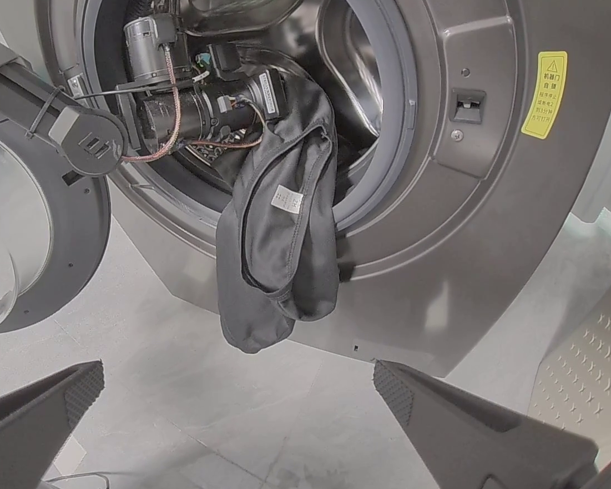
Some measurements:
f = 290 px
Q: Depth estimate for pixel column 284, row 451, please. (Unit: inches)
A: Depth: 17.1 in.
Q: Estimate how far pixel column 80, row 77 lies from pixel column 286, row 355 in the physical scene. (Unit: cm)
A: The distance is about 56.2 cm.
